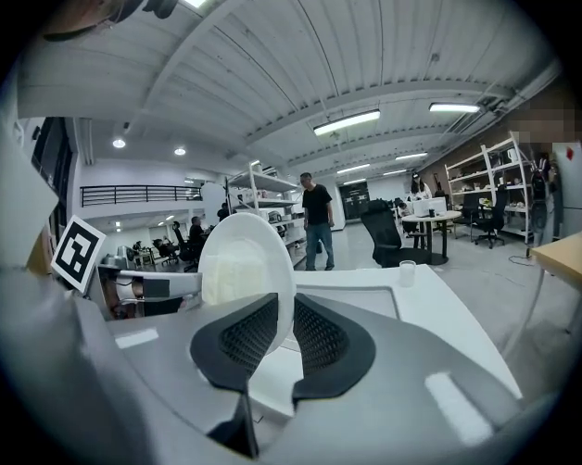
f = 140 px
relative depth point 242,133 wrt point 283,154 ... -1.25 m.
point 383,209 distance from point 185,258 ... 3.53 m.
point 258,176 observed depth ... 1.98 m.
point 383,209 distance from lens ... 1.50 m.
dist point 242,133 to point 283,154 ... 1.46 m.
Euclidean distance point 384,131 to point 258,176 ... 3.34 m.
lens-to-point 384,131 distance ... 2.63 m.
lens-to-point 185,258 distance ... 2.47 m.
